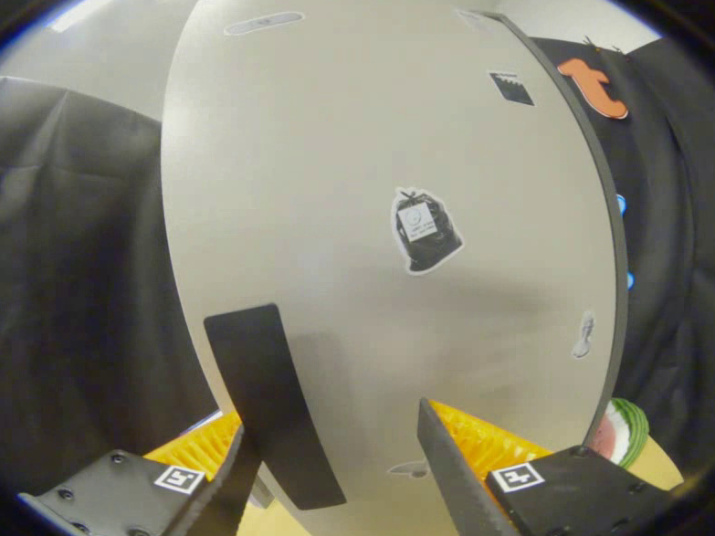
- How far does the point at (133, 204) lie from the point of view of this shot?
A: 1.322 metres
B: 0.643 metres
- B
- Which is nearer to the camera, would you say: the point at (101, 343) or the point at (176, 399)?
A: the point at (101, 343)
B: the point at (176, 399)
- A
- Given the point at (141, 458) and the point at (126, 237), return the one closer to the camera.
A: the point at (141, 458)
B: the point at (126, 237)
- A
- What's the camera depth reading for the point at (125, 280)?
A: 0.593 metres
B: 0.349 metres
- A
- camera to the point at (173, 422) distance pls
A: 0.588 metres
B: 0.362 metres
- A
